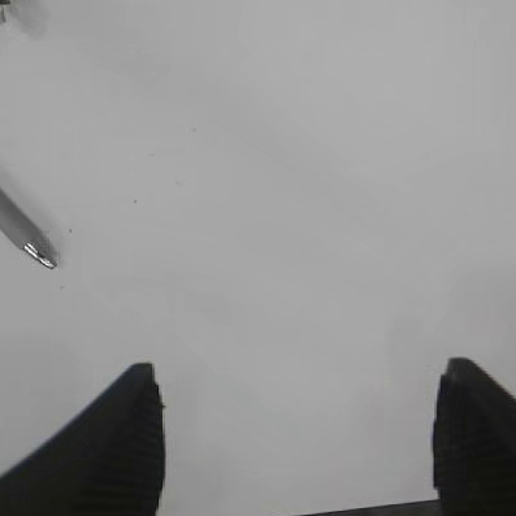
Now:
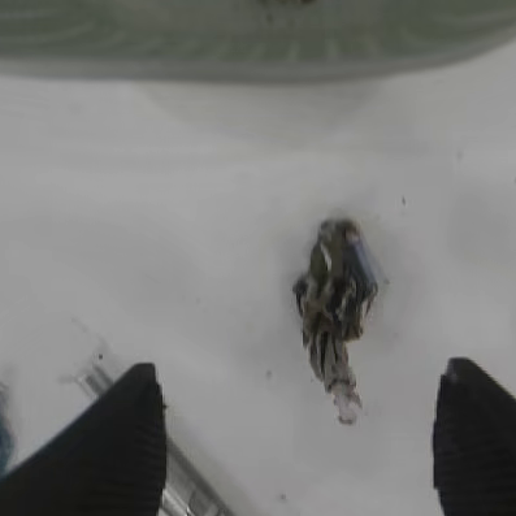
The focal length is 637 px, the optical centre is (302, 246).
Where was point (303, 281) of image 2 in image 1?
out of view
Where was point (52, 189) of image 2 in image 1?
out of view
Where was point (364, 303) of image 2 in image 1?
out of view
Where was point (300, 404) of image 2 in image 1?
out of view
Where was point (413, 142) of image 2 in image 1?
out of view
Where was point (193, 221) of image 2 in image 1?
out of view
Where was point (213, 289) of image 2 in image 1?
out of view
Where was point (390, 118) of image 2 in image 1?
out of view
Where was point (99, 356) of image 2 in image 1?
out of view
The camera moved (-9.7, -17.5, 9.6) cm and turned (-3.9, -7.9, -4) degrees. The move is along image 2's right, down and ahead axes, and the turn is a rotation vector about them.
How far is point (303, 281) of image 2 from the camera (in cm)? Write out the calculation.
In image 1: out of view, so can't triangulate
Estimated depth ≈ 19.3 cm
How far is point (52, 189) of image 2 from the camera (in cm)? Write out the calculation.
In image 1: out of view, so can't triangulate
Estimated depth ≈ 20.2 cm
